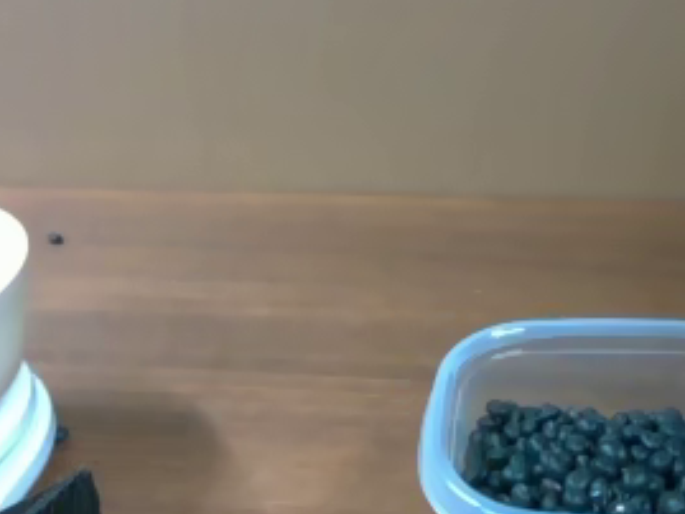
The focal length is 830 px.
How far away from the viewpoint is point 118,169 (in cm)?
68.7

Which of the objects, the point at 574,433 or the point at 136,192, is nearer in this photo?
the point at 574,433

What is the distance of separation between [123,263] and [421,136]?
226 millimetres

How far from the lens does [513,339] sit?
1.096ft

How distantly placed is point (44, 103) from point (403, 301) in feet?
1.11

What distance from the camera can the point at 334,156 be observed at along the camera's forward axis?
64.5 cm

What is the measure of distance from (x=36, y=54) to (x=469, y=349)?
464mm

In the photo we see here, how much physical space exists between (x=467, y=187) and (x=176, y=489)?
13.42 inches

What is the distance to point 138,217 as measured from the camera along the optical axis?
638 mm

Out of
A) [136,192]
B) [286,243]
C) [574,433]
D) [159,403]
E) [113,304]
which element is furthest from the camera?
[136,192]

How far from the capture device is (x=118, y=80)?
650mm

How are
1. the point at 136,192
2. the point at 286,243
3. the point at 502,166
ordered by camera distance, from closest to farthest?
the point at 286,243 < the point at 502,166 < the point at 136,192

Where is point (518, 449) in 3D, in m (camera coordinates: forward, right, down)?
(0.308, 0.067, 0.073)

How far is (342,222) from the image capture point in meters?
0.60

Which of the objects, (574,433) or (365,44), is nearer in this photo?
(574,433)

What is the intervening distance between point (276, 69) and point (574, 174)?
235mm

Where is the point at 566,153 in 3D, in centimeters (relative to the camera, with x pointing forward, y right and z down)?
(60.7, 17.0, -7.8)

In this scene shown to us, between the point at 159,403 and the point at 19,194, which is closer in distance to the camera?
the point at 159,403

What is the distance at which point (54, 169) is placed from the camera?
0.70 m

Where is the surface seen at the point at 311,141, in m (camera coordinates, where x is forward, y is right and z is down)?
(0.643, -0.020, -0.089)

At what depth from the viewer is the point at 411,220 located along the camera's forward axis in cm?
60.2

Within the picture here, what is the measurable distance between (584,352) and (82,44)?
18.29 inches

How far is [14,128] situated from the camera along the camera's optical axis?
2.256ft
